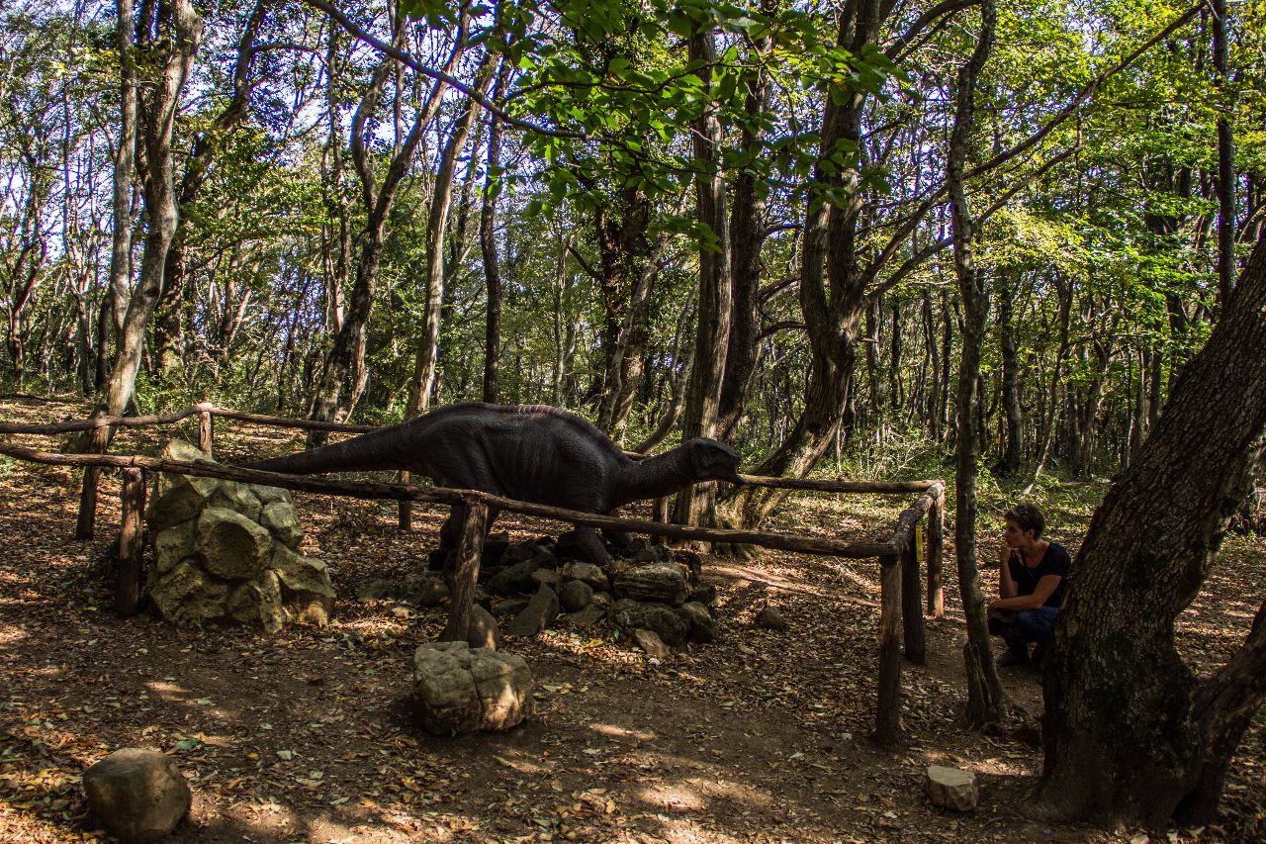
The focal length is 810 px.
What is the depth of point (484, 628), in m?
5.234
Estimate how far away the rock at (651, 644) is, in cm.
581.6
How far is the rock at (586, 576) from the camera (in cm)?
631.6
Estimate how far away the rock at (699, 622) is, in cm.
616.8
